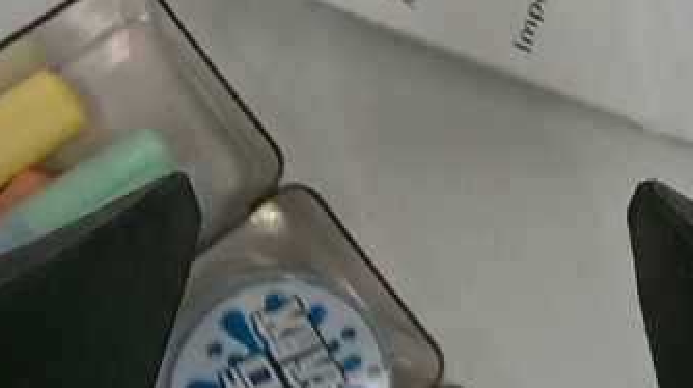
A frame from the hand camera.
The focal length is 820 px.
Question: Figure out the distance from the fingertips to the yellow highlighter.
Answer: about 0.163m

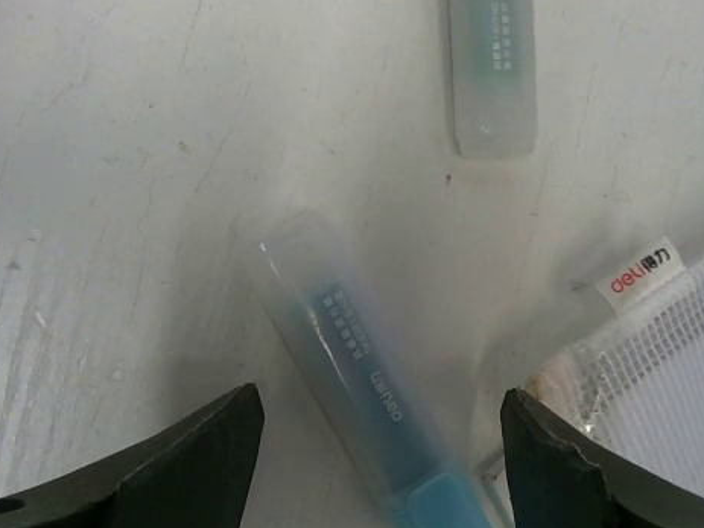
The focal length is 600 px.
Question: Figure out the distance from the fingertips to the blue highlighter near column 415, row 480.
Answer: about 0.022m

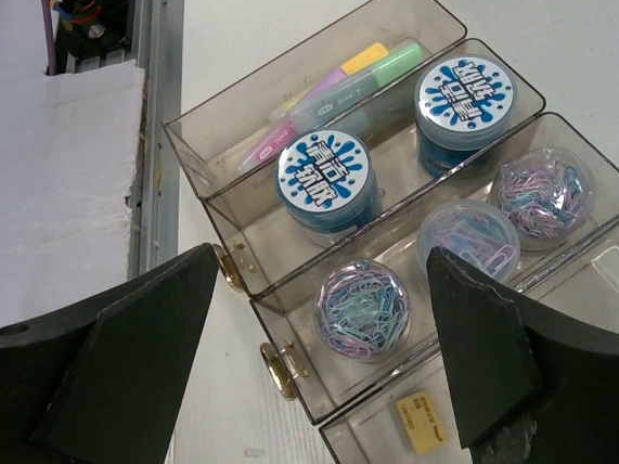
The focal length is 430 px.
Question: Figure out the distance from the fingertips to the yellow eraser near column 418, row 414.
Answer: about 0.169m

